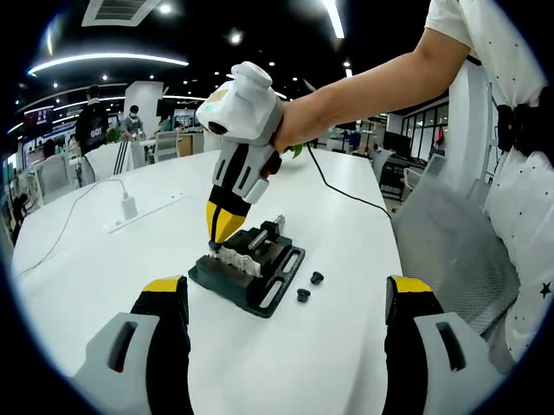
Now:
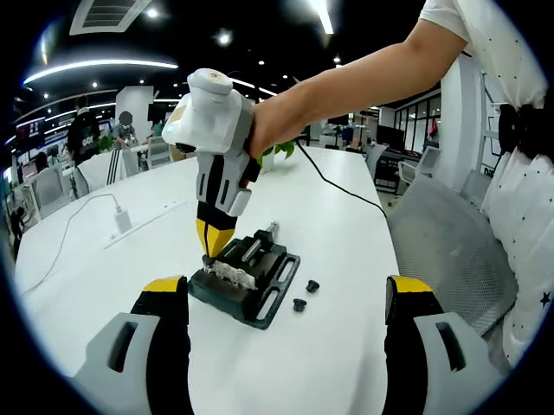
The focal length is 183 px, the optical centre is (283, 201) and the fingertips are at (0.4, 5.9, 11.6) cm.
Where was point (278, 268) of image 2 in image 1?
[283, 259]
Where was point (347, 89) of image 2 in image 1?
[365, 95]
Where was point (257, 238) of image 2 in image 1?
[264, 228]
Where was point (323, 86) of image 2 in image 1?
[343, 90]
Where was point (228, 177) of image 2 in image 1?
[250, 164]
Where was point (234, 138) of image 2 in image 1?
[265, 127]
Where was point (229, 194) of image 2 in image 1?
[249, 180]
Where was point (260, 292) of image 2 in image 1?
[264, 281]
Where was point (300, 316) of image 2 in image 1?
[303, 307]
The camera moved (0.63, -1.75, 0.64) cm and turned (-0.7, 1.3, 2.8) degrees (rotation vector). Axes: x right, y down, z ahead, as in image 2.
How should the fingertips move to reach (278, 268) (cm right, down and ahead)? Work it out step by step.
In image 1: (283, 259)
Lens distortion: too large to triangulate
Depth ≈ 28.2 cm
Right of the camera ≈ -0.9 cm
Down from the camera ≈ 10.8 cm
From the fingertips = (right, down, depth) - fingertips = (-0.9, 10.8, 28.2) - (0.4, 5.9, 11.6) = (-1.3, 4.9, 16.6) cm
Would the fingertips close on that exact spot? no
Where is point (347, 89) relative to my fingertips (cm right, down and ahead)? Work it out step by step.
In image 1: (365, 95)
Lens distortion: too large to triangulate
Depth ≈ 15.9 cm
Right of the camera ≈ 6.7 cm
Down from the camera ≈ -11.8 cm
From the fingertips = (right, down, depth) - fingertips = (6.7, -11.8, 15.9) - (0.4, 5.9, 11.6) = (6.3, -17.7, 4.3) cm
Would the fingertips close on that exact spot? no
